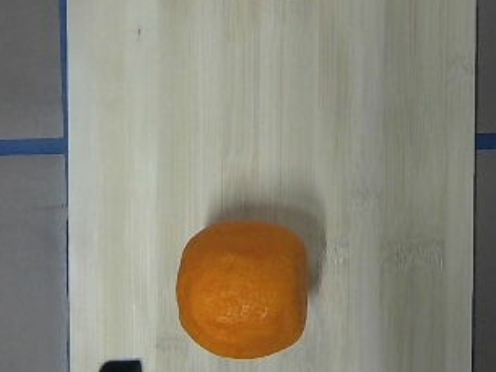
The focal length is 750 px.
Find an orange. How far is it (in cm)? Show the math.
Location: (244, 268)
Edges: (241, 221), (241, 358)
Span in the image = 358 - 221 = 137 px
Actual span: about 7.1 cm
Depth = focal length * actual span / span in the image = 750 * 7.1 / 137 = 38.9 cm
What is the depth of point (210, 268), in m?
0.39
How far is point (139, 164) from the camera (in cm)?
44.9
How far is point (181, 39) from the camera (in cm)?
44.5
